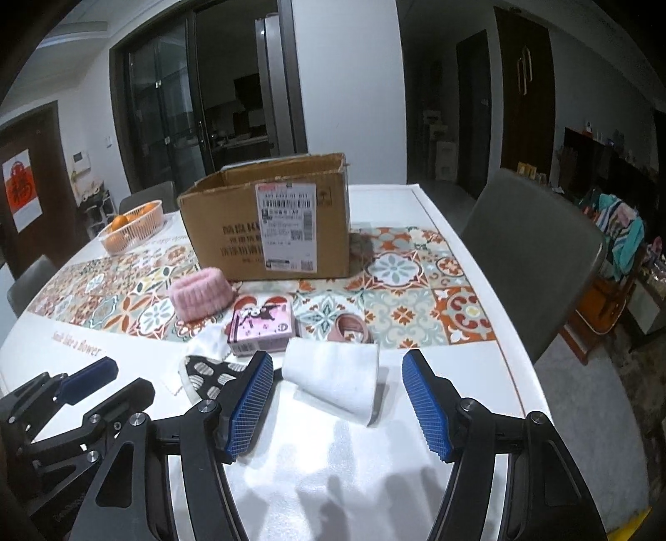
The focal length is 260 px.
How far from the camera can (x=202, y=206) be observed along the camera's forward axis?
29.1 centimetres

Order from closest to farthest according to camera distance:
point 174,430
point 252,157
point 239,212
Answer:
point 174,430, point 239,212, point 252,157

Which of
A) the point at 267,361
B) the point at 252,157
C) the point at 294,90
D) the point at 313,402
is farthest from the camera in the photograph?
the point at 252,157

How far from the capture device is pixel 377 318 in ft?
0.956

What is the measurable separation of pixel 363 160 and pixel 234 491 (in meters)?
1.545

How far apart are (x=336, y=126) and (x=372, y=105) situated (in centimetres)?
24.0

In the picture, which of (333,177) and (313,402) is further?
(333,177)

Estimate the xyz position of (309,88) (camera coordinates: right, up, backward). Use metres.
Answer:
(-0.150, 1.106, -1.116)

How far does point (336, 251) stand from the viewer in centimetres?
32.7

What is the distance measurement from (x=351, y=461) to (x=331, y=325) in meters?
0.154

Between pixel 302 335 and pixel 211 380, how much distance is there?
0.387 feet

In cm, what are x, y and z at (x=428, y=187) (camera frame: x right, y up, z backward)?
(116.0, 126.0, -294.5)

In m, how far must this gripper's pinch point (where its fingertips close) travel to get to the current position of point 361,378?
0.078

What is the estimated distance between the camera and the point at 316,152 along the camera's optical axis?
4.464 ft

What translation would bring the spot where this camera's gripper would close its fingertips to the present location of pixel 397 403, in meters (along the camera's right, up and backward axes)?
(0.053, -0.067, -0.077)

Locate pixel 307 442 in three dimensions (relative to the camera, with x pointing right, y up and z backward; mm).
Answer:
(-24, -129, -184)

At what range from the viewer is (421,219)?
1.624ft

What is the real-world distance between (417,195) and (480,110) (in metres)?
2.637

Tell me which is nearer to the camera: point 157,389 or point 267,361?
point 267,361

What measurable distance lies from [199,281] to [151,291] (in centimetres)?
18.3

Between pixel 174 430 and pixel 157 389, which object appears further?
pixel 157 389

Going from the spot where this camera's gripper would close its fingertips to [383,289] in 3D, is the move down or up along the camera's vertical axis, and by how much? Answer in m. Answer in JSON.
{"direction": "up", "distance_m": 0.033}

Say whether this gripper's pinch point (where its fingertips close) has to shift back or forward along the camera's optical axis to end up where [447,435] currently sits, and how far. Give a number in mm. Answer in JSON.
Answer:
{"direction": "back", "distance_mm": 65}

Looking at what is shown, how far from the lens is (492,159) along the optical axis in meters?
2.004

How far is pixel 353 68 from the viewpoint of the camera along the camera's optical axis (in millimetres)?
1022

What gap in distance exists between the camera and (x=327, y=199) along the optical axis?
0.281 meters

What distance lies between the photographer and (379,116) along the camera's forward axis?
47.15 inches
